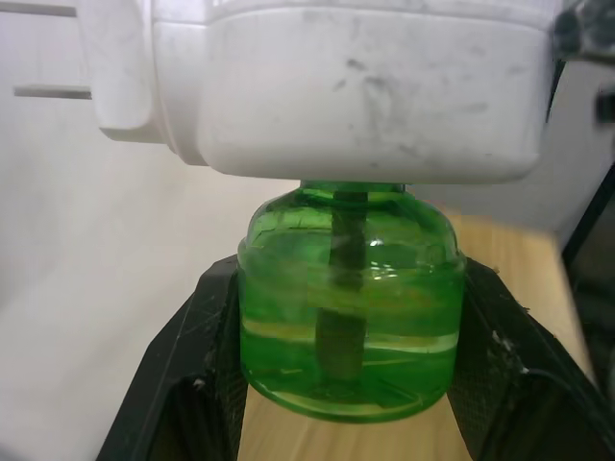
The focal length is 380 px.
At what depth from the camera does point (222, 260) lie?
0.08 m

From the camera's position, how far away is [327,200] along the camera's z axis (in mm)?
65

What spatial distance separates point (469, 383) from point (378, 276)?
27 mm

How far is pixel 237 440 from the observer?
6.9 cm

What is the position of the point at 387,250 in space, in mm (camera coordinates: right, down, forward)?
(14, 3, 64)

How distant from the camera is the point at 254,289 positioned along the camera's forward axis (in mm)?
68

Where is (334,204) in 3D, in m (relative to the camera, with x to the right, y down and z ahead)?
(0.005, -0.004, 0.065)

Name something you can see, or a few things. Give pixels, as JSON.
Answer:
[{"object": "green liquid bottle", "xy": [350, 317]}]

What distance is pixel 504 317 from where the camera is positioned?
0.213ft

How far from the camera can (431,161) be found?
0.06 meters

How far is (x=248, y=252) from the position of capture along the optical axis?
0.07m

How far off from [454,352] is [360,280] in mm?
24

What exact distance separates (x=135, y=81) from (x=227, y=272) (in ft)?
0.12

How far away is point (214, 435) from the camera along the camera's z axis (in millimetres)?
62
